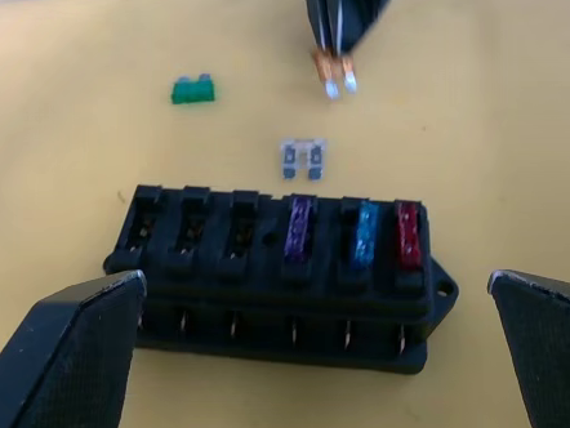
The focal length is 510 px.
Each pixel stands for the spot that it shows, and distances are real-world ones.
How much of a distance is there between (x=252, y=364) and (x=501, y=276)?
8.0 centimetres

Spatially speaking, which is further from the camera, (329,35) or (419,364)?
(329,35)

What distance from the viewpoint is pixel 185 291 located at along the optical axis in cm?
14.3

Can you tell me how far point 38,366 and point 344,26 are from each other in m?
0.194

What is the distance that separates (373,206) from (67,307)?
9.8 centimetres

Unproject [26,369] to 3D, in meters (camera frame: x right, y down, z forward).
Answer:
(-0.032, 0.019, 0.060)

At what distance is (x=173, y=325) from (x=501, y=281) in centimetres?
9.5

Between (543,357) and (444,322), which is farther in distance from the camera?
(444,322)

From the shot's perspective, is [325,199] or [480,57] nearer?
[325,199]

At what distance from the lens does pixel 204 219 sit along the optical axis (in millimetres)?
156

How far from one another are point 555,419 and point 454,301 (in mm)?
72

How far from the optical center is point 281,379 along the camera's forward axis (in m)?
0.148

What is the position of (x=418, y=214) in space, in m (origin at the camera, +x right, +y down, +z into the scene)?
(0.039, 0.001, 0.149)

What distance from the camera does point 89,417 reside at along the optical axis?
0.070m

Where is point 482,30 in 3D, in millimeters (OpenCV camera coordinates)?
(94, -87, 248)

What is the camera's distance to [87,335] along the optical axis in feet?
0.232

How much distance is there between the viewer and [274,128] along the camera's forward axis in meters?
0.211

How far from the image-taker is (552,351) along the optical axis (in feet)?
0.264

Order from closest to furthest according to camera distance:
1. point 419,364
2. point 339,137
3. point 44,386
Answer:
point 44,386 < point 419,364 < point 339,137

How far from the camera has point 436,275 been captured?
0.502ft

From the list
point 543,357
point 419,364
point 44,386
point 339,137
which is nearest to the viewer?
point 44,386

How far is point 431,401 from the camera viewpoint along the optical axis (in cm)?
14.0

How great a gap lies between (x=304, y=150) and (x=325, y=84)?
39 mm
